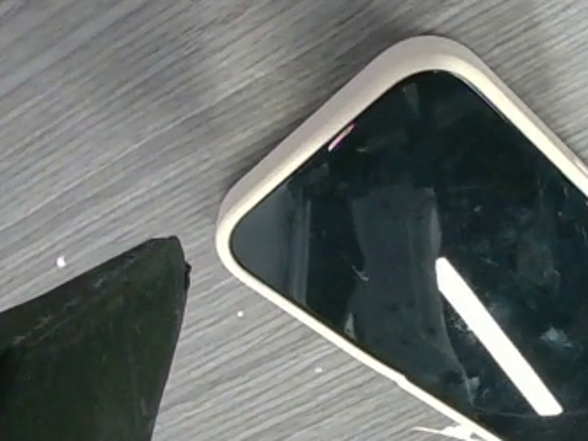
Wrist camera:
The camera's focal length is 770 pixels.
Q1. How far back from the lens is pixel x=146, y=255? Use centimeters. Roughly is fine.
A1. 14

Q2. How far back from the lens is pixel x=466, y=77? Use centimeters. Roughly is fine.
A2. 15

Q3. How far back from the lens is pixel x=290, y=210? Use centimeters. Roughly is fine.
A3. 17

